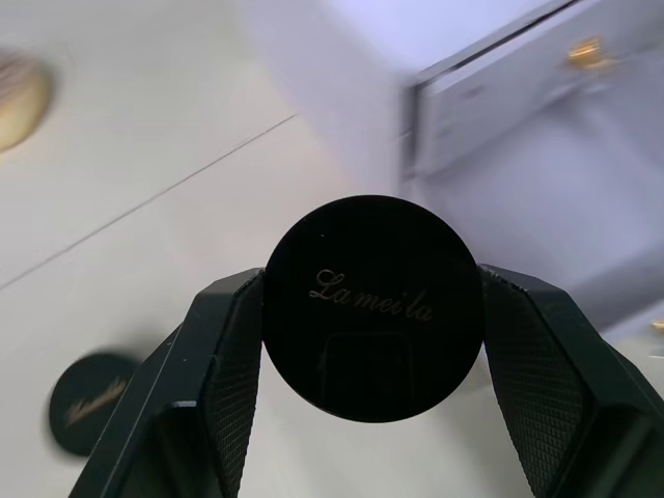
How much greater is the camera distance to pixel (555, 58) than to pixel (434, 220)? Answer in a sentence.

Along the viewing axis, pixel (555, 58) lies beyond pixel (434, 220) by 7.8 cm.

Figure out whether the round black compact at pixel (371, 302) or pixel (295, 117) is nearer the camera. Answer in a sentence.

Comparing pixel (295, 117) and the round black compact at pixel (371, 302), the smaller distance from the camera belongs to the round black compact at pixel (371, 302).

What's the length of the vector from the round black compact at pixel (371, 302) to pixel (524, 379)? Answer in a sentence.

The Euclidean distance from the round black compact at pixel (371, 302) to pixel (524, 379) measures 3.3 cm.

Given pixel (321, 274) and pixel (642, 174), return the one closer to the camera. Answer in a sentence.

Pixel (321, 274) and pixel (642, 174) differ in depth, and the closer of them is pixel (321, 274).

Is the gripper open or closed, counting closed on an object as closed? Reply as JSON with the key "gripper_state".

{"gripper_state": "closed"}

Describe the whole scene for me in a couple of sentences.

Two dark gripper fingers hold a round black item marked "Lameila" over a pale surface with a thin seam line. A similar dark round item lies at lower left, a blurry yellowish round object is at upper left, and a white unit with an open drawer and gold-coloured knobs is on the right.

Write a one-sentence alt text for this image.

A round black item with "Lameila" lettering is held between dark gripper fingers above a pale surface beside a white drawer unit.

